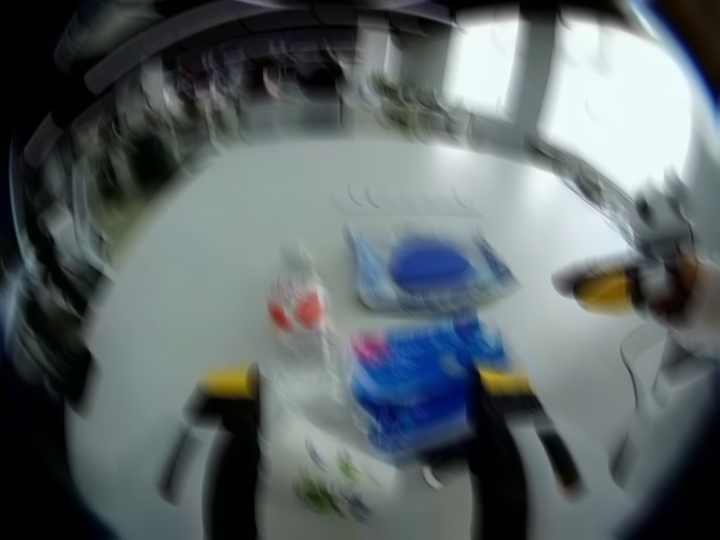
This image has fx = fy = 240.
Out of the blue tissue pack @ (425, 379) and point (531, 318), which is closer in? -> The blue tissue pack @ (425, 379), it seems.
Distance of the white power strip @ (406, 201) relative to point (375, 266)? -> Around 20.4 cm, point to point.
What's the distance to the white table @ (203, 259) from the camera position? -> About 28.4 cm.
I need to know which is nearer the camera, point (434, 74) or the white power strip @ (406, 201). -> The white power strip @ (406, 201) is closer.
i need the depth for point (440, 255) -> Depth: 30.6 cm.
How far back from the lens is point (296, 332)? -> Roughly 16.9 cm.
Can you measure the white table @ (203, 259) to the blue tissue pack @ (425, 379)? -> 32.1 cm or so.
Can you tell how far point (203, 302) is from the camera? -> About 23.5 cm.
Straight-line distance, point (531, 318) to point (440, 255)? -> Best guess: 15.6 cm.
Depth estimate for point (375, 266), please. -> 28.5 cm from the camera.
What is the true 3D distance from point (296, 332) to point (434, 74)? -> About 532.0 cm.
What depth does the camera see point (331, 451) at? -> Depth: 10.8 cm.
